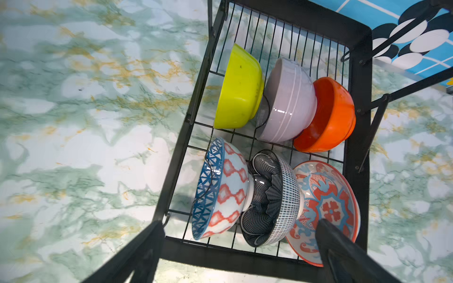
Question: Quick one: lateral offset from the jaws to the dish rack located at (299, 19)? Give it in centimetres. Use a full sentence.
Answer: Lining my fingers up with the dish rack located at (299, 19) takes a sideways move of 12.4 cm to the right.

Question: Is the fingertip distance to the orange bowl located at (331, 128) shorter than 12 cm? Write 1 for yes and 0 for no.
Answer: 0

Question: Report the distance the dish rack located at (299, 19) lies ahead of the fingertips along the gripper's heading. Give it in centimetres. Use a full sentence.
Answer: The along-axis distance from the fingertips to the dish rack located at (299, 19) works out to 32.0 cm.

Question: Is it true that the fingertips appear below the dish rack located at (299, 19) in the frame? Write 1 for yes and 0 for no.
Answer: 1.

